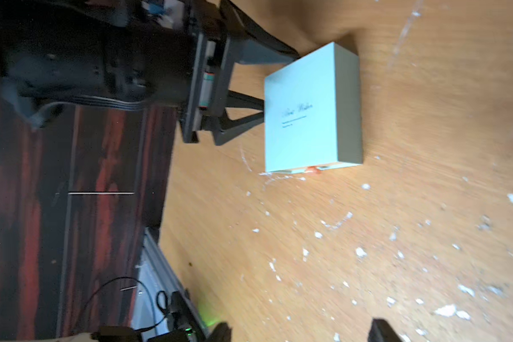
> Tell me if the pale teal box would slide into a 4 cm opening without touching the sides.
no
